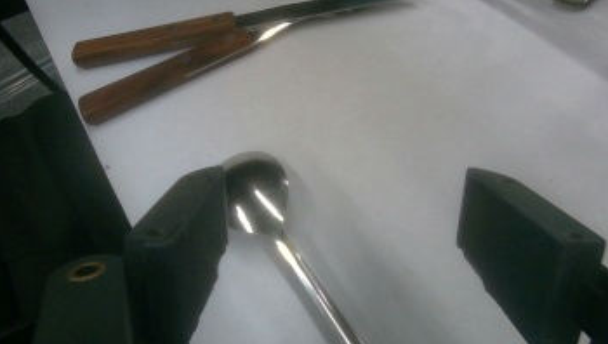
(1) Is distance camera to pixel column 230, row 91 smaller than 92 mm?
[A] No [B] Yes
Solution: A
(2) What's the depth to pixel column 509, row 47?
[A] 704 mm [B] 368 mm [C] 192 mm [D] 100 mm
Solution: C
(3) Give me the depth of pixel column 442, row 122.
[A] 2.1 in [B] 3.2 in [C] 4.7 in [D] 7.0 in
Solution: D
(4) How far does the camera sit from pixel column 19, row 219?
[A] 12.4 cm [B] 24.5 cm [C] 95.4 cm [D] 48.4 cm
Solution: B
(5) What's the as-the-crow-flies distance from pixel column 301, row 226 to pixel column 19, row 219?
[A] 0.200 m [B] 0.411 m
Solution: A
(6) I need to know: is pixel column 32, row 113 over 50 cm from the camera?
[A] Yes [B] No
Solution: B
